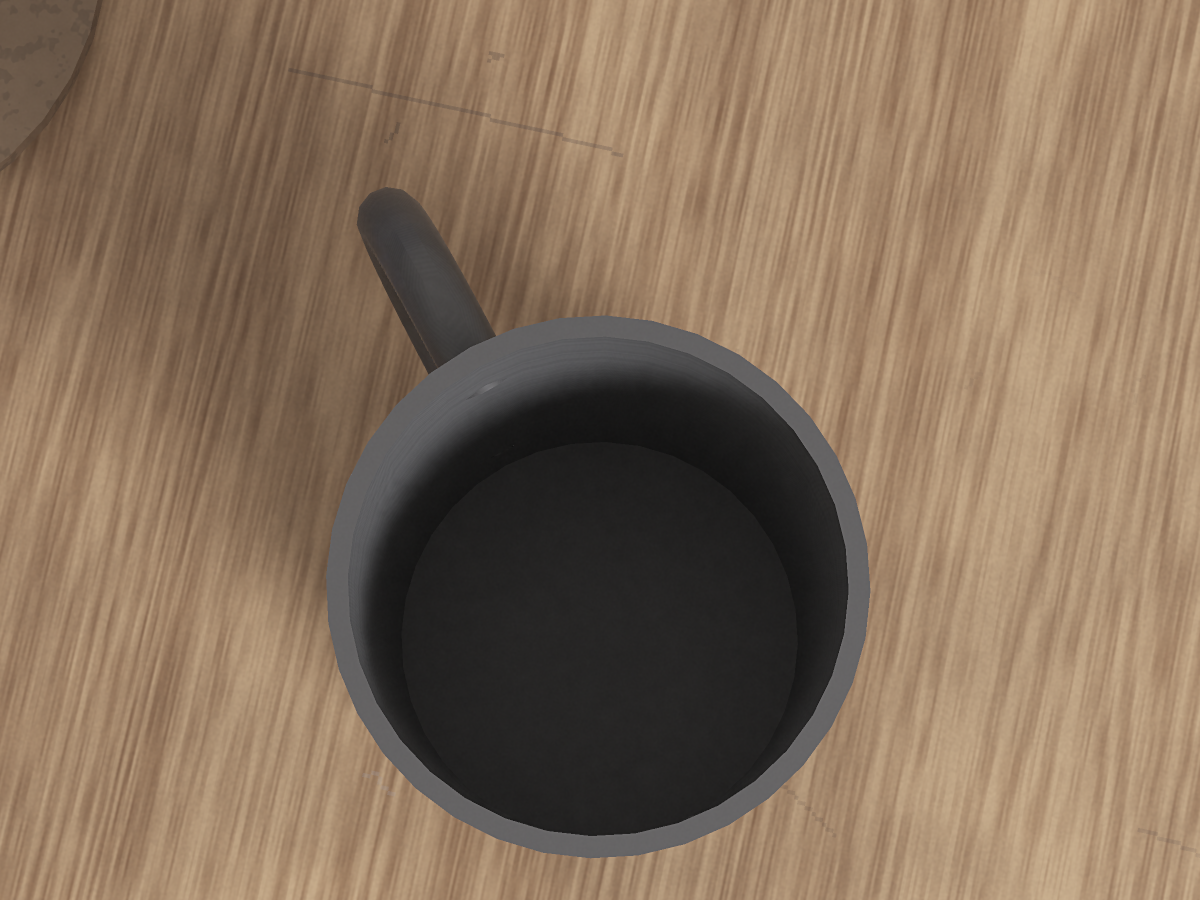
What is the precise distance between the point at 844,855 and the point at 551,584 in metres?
0.07

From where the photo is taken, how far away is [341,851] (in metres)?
0.51

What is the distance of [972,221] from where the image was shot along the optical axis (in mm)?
522

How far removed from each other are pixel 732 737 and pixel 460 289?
11.8 cm

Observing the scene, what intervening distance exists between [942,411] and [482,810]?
0.501ft

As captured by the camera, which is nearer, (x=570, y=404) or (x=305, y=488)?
(x=570, y=404)

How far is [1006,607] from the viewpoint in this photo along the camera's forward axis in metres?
0.51

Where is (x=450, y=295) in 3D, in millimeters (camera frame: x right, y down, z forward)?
(-22, -22, 422)

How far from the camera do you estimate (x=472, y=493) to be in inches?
20.13

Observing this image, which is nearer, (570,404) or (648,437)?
(570,404)

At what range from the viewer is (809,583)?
0.47 meters

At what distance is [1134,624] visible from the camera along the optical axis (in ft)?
1.68

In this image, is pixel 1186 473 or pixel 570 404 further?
pixel 1186 473

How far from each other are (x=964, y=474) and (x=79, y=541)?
0.515ft

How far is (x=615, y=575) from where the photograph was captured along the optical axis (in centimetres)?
50.9

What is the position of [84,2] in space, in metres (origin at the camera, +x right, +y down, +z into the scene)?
(-0.093, -0.080, 0.523)

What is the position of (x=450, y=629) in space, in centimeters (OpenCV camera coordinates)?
(-2.6, 3.1, 50.8)

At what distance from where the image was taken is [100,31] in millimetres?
527

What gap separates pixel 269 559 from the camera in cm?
51.4

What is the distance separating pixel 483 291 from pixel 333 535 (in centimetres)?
12.5

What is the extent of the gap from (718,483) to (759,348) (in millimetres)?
26
